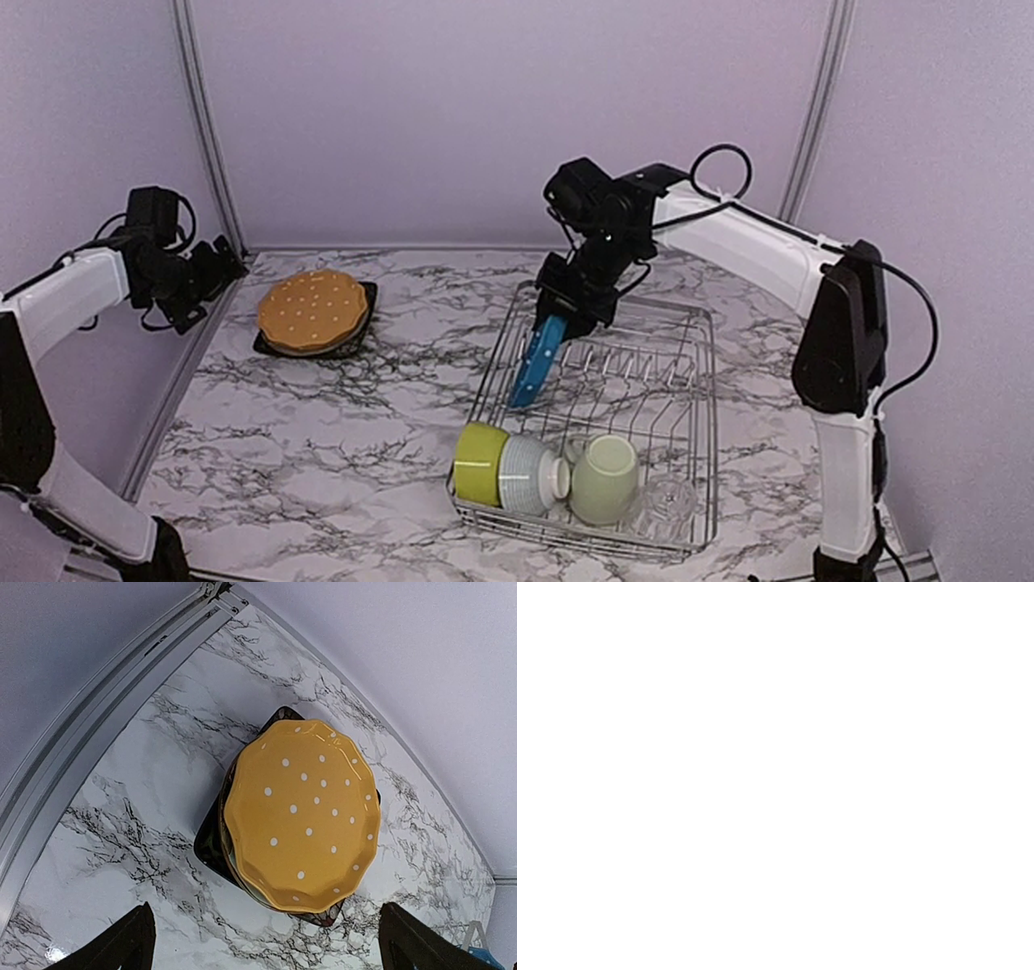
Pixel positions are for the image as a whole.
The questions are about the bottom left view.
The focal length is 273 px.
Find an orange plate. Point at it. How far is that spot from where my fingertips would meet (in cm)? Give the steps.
Where the fingertips would meet: pixel (266, 923), depth: about 9.3 cm
Orange plate: pixel (302, 812), depth: about 27.0 cm
Ahead = object depth - fingertip depth = 27.0 - 9.3 = 17.7 cm
Right of the fingertips: about 3.9 cm
Down from the fingertips: about -2.2 cm
Total distance = sqrt(ahead^2 + right^2 + down^2) = sqrt(17.7^2 + 3.9^2 + (-2.2)^2) = 18.3 cm
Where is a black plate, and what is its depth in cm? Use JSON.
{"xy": [211, 841], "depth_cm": 23.9}
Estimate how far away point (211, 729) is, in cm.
27.9
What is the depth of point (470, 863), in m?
0.547
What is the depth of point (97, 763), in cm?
22.0
